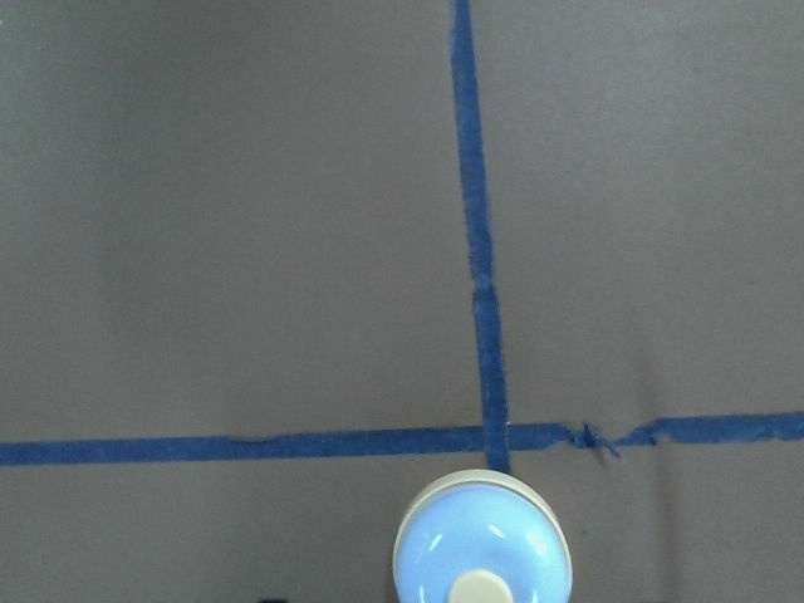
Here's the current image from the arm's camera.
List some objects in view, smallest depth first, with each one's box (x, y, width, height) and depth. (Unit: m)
- light blue round lid: [394, 480, 178, 123], 0.193 m
- blue tape: [0, 412, 804, 54], 0.214 m
- blue tape: [451, 0, 59, 472], 0.230 m

